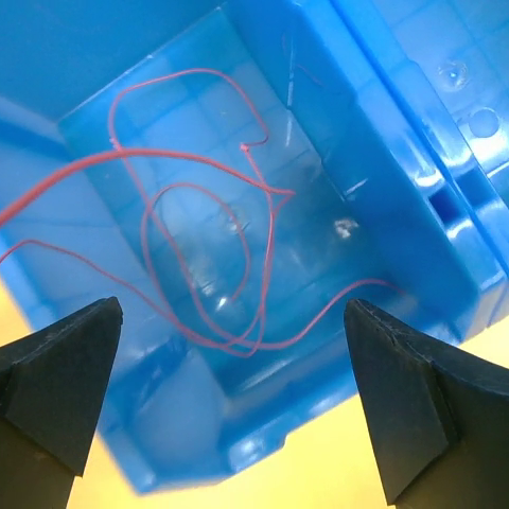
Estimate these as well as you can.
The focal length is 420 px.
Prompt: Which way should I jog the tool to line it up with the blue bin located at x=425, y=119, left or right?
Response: Right.

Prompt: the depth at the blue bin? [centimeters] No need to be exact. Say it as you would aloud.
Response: Thirteen centimetres.

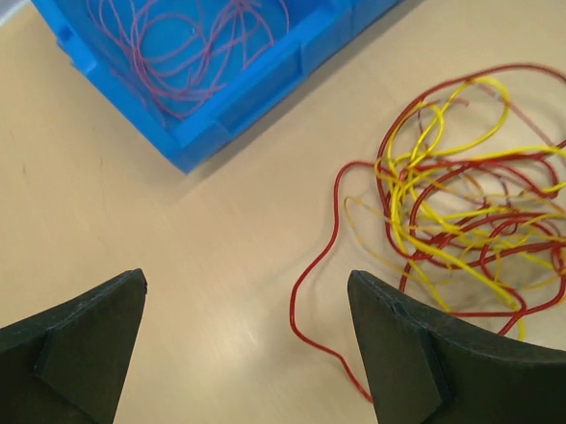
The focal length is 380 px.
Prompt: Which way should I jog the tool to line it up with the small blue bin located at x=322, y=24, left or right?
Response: Right.

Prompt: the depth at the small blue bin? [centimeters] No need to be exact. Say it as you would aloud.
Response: Twenty-three centimetres.

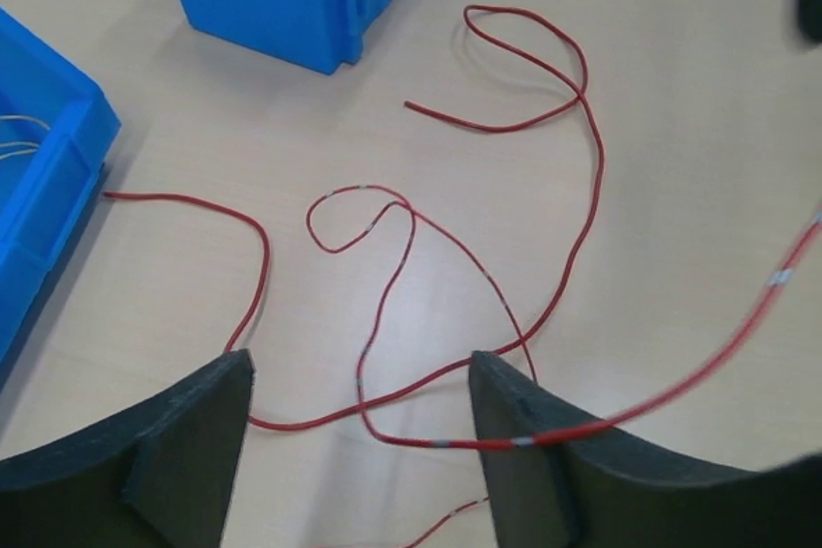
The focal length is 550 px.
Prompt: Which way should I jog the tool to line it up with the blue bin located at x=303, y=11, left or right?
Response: Left.

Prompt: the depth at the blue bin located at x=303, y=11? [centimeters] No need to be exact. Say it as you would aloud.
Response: Thirty-six centimetres.

